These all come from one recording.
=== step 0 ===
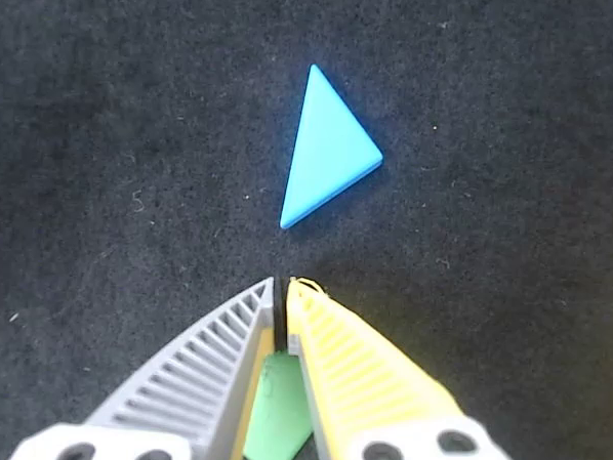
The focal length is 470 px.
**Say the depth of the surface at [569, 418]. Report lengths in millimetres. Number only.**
126

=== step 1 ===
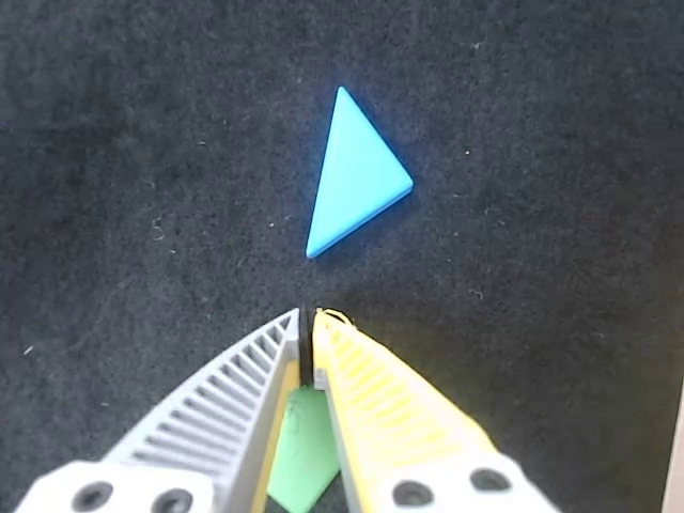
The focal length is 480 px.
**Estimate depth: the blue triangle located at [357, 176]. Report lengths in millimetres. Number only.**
127

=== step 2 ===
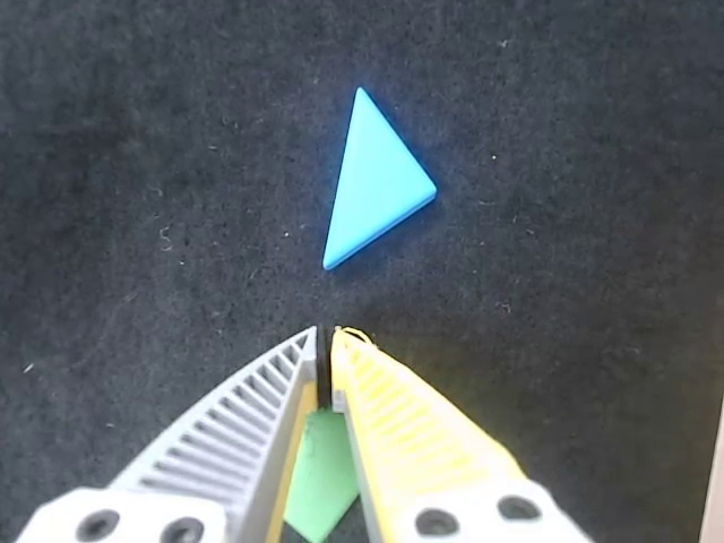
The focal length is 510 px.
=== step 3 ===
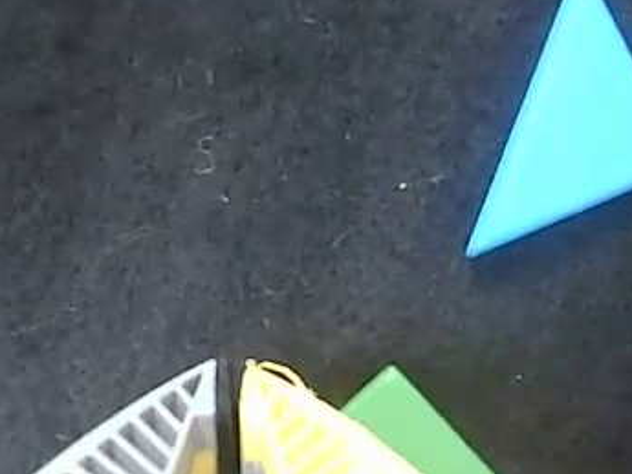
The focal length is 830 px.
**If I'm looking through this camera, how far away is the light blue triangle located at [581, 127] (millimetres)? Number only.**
126

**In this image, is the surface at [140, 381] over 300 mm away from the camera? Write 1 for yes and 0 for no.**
0

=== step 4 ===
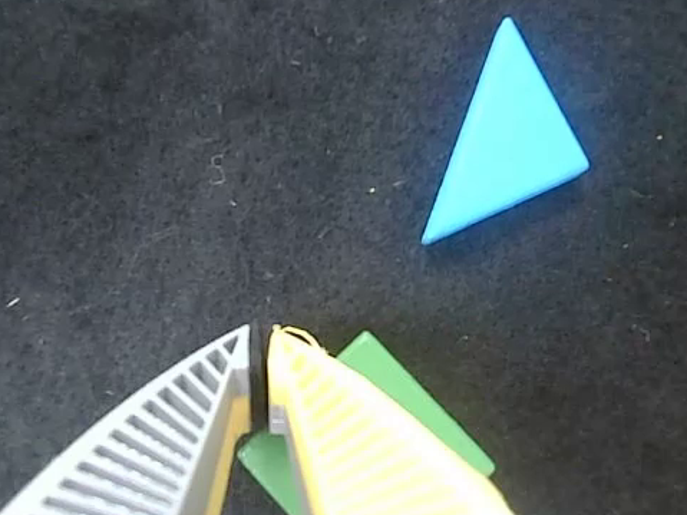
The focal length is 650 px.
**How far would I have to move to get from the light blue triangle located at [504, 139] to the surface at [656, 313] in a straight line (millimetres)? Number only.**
45

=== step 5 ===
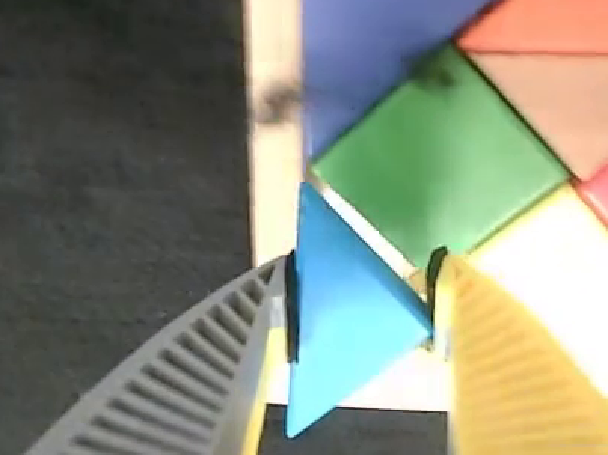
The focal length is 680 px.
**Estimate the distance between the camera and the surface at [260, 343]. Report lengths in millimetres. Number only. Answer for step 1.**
117

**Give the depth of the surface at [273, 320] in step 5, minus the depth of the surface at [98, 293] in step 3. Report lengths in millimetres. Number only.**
-21

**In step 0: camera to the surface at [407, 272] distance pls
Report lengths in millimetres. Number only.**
131

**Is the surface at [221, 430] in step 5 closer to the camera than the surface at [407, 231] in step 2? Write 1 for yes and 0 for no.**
1

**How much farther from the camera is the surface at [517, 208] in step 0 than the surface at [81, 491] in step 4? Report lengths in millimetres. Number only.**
44

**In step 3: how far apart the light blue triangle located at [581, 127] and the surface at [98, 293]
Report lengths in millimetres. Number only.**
79

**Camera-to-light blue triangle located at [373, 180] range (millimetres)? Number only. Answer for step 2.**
126

